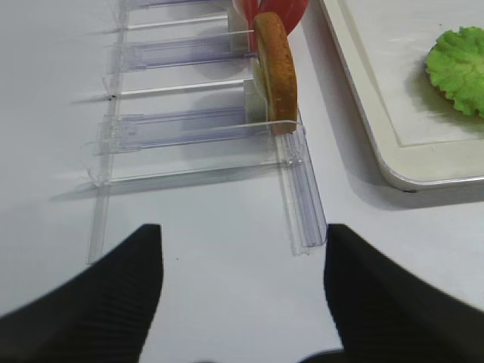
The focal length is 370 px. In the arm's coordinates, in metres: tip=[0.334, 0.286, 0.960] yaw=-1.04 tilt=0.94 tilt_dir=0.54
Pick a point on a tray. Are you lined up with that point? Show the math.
Tray: pixel (441, 158)
Where the gripper would land if lowered vertically: (248, 329)
Gap right in the picture: about 0.169 m
Gap up in the picture: about 0.133 m
Picture right, in the arm's axes = (cos(yaw), sin(yaw)) = (cos(-1.04), sin(-1.04)) = (0.506, -0.862)
Picture up, in the arm's axes = (-sin(yaw), cos(yaw)) = (0.862, 0.506)
Move = gap right * picture right + gap up * picture up = 0.169 * (0.506, -0.862) + 0.133 * (0.862, 0.506) = (0.200, -0.078) m
New position = tip + move = (0.334, 0.286) + (0.200, -0.078) = (0.534, 0.208) m
Distance to move = sqrt(0.200^2 + (-0.078)^2) = 0.215 m
Lined up (within 0.02 m)? 0.215 >= 0.02, so no
